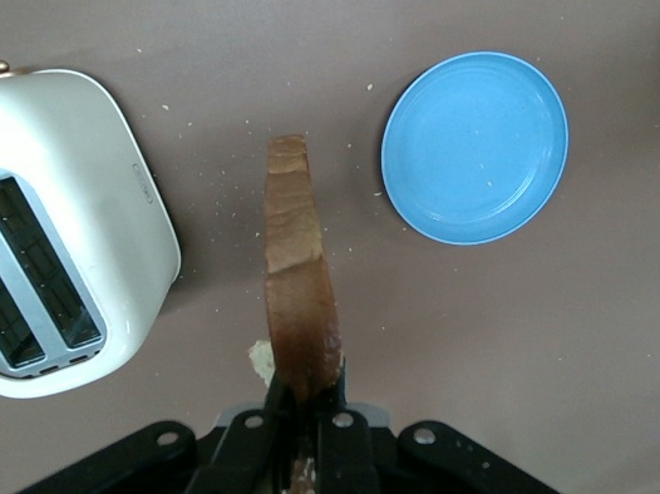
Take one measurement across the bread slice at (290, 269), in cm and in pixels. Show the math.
Real size ≈ 1.8 cm
Edges: (266, 273), (326, 264)
Apparent size = √((326 - 266)² + (273 - 264)²) = 61 px
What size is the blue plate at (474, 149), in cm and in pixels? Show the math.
Real size ≈ 19.7 cm
Edges: (404, 218), (545, 77)
Apparent size = √((545 - 404)² + (218 - 77)²) = 199 px
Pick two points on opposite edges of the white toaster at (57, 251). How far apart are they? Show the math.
Real size ≈ 25.2 cm
Edges: (57, 69), (57, 391)
Apparent size = 391 - 69 = 322 px
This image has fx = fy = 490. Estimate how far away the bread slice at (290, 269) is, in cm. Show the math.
Distance from the camera = focal length · real size / apparent size = 490 · 1.8 / 61 = 14.5 cm
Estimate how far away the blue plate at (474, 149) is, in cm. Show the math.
Distance from the camera = focal length · real size / apparent size = 490 · 19.7 / 199 = 48.5 cm
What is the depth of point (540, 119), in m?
0.503
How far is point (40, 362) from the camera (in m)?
0.346
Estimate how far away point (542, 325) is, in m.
0.593
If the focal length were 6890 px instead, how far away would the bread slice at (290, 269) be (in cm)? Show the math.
Distance from the camera = focal length · real size / apparent size = 6890 · 1.8 / 61 = 203.3 cm
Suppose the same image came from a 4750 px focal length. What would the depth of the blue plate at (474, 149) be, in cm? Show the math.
Distance from the camera = focal length · real size / apparent size = 4750 · 19.7 / 199 = 470.2 cm
